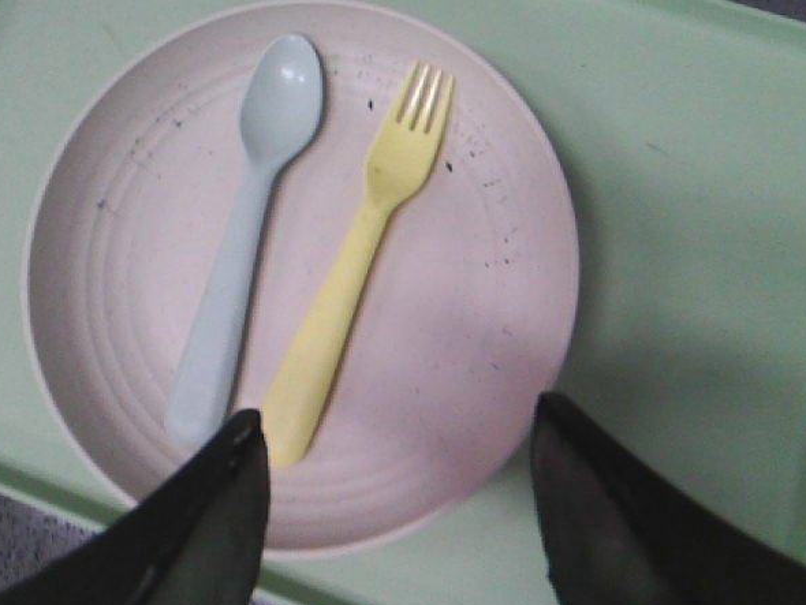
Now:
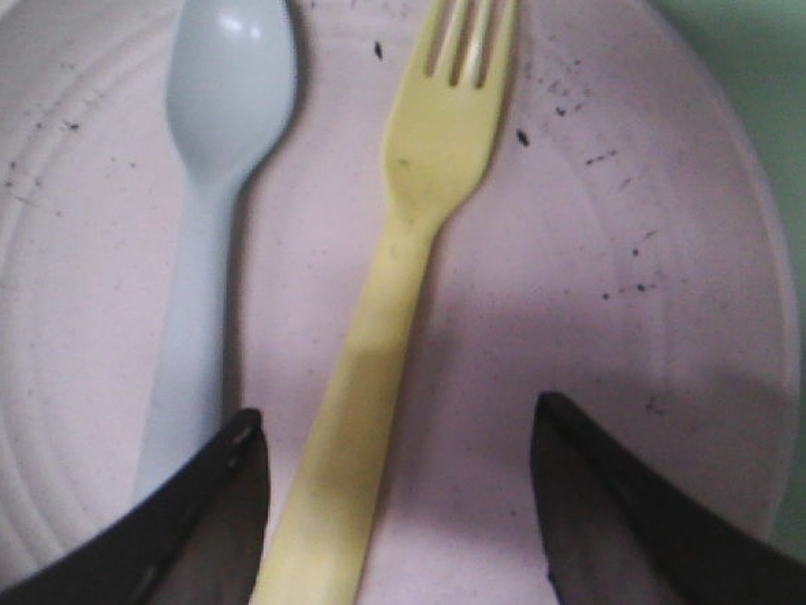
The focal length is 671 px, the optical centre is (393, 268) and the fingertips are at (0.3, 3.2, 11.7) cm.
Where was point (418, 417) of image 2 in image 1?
[366, 325]
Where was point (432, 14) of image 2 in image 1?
[404, 87]
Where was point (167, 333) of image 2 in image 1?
[220, 255]
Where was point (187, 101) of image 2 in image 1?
[253, 117]
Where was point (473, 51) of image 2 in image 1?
[425, 112]
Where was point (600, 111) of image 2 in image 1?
[493, 155]
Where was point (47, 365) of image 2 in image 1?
[136, 269]
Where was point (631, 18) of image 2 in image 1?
[512, 104]
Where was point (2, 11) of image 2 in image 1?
[155, 48]
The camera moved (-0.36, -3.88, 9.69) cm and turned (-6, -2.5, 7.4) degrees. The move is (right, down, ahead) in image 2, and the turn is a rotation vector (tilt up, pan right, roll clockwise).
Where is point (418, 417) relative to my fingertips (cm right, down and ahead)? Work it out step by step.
Same point in image 1: (366, 325)
Lens distortion: small
With the camera's turn undone = (366, 325) rotated by (6, 2.5, -7.4) degrees = (398, 256)
Disparity in y = 256 − 417 = -161 px
Pixels from centre = 256 − 268 = -12 px
Depth = (focal length × move down − pixels from centre × move ahead) / disparity = (671 × (-3.88) − (-12) × 9.69) / (-161) = (-2603.48 − (-116.28)) / (-161) = -2487.2 / (-161) = 15.4 cm
Right of the camera = (x − centre x) × depth / focal length = (418 − 393) × 15.4 / 671 = 0.6 cm
Down from the camera = (y − centre y) × depth / focal length = (417 − 268) × 15.4 / 671 = 3.4 cm
From the fingertips = (right, down, depth) − fingertips = (0.6, 3.4, 15.4) − (0.3, 3.2, 11.7) = (0.3, 0.2, 3.7) cm
Is that point where the fingertips would close? no
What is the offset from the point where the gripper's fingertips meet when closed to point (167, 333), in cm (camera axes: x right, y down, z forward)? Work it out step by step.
Same point in image 1: (220, 255)
Lens distortion: small
With the camera's turn undone = (220, 255) rotated by (6, 2.5, -7.4) degrees = (245, 205)
Disparity in y = 205 − 333 = -128 px
Pixels from centre = 205 − 268 = -63 px
Depth = (focal length × move down − pixels from centre × move ahead) / disparity = (671 × (-3.88) − (-63) × 9.69) / (-128) = (-2603.48 − (-610.47)) / (-128) = -1993.01 / (-128) = 15.6 cm
Right of the camera = (x − centre x) × depth / focal length = (167 − 393) × 15.6 / 671 = -5.3 cm
Down from the camera = (y − centre y) × depth / focal length = (333 − 268) × 15.6 / 671 = 1.5 cm
From the fingertips = (right, down, depth) − fingertips = (-5.3, 1.5, 15.6) − (0.3, 3.2, 11.7) = (-5.6, -1.7, 3.9) cm
Is that point where the fingertips would close? no
